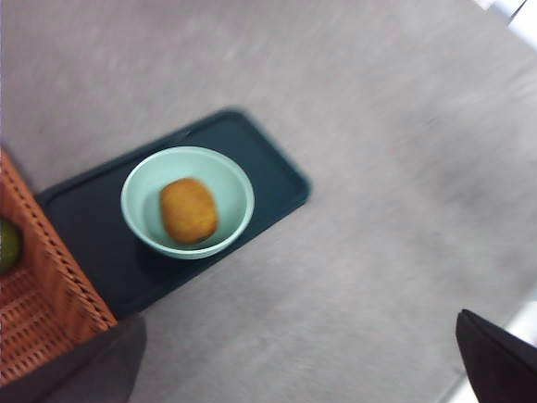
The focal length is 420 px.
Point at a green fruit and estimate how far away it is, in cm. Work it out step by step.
Location: (8, 245)
Endpoints: (11, 222), (11, 269)
Apparent size = 269 - 222 = 47 px
Real size ~ 4.0 cm
Distance = focal length * real size / apparent size = 420 * 4.0 / 47 = 35.7 cm
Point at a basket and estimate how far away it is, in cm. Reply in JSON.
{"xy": [41, 296], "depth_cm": 38.2}
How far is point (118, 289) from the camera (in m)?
0.41
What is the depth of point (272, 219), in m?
0.48
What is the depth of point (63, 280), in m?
0.34
